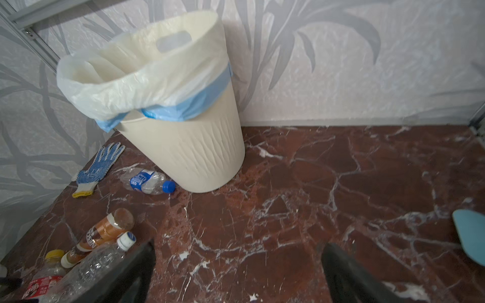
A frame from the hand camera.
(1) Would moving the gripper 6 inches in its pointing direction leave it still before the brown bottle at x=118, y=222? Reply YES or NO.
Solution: YES.
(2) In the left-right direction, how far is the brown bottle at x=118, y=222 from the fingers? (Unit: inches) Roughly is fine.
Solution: 10 inches left.
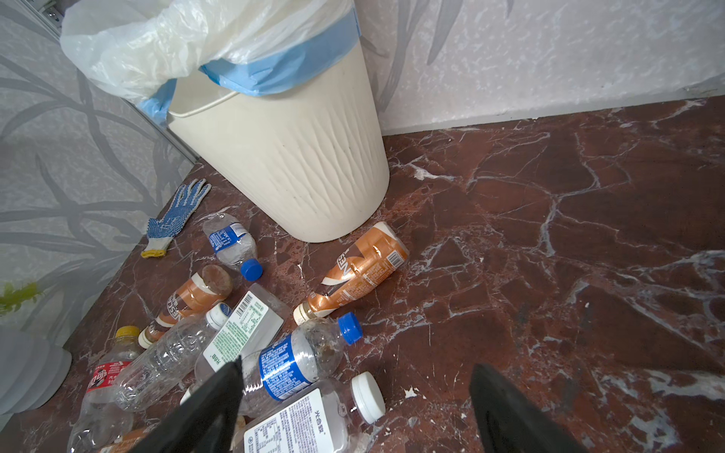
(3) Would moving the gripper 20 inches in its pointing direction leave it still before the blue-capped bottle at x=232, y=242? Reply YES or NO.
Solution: NO.
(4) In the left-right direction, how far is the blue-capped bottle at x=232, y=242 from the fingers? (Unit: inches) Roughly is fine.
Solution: 8 inches left.
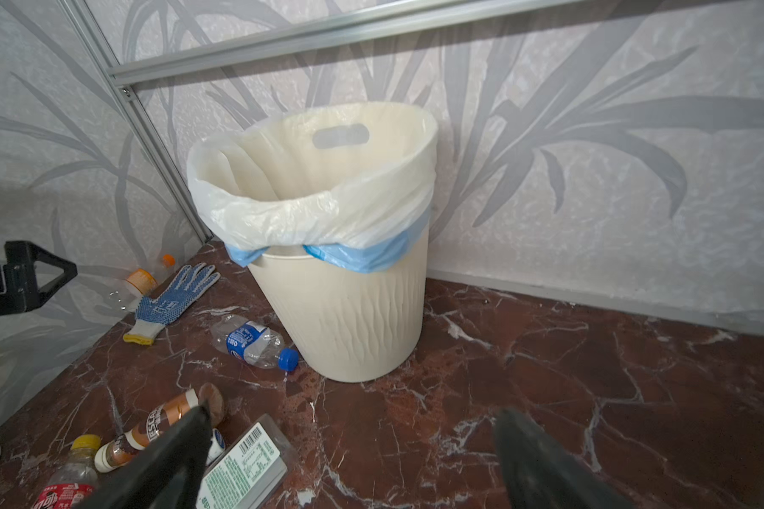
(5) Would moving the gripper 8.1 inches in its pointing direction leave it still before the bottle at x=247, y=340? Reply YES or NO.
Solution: YES.
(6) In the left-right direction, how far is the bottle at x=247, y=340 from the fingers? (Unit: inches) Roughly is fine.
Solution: 6 inches left.
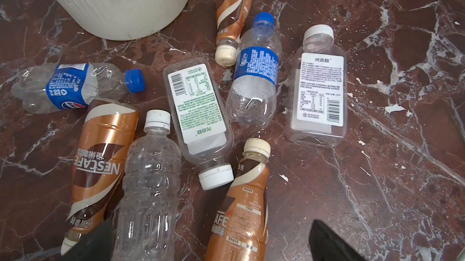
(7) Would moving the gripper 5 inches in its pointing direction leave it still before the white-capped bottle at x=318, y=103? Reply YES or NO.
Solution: YES.
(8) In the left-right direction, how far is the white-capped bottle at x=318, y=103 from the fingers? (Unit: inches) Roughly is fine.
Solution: 5 inches right.
